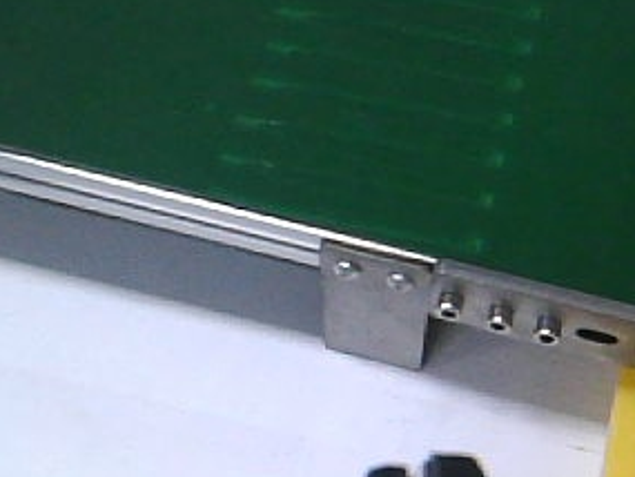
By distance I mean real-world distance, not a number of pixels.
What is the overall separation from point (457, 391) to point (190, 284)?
98 mm

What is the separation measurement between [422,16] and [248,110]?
65 millimetres

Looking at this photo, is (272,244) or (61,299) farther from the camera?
(61,299)

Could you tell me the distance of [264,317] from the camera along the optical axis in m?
0.373

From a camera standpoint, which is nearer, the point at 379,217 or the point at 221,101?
the point at 379,217

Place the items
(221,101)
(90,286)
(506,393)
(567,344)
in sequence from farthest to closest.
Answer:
(90,286)
(506,393)
(221,101)
(567,344)

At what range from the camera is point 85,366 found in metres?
0.365

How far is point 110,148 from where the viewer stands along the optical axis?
323 millimetres

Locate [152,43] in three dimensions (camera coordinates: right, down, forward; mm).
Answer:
(-50, -60, 343)

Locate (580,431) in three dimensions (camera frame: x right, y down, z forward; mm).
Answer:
(85, 62, 348)

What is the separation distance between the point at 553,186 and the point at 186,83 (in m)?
0.114

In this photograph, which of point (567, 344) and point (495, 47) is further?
point (495, 47)

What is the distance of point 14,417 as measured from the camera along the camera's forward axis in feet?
1.170

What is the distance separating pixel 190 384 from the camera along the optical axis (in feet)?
1.184

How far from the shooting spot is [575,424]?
0.349 metres

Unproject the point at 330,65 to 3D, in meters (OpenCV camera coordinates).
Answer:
(0.004, -0.053, 0.338)

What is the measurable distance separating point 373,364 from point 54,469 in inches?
4.10

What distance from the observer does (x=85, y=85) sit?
0.335 metres

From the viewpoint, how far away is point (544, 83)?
333 mm

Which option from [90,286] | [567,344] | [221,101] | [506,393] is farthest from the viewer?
[90,286]

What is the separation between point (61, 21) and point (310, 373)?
13.5cm

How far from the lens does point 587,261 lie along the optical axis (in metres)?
0.300

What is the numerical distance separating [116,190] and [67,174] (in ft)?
0.049
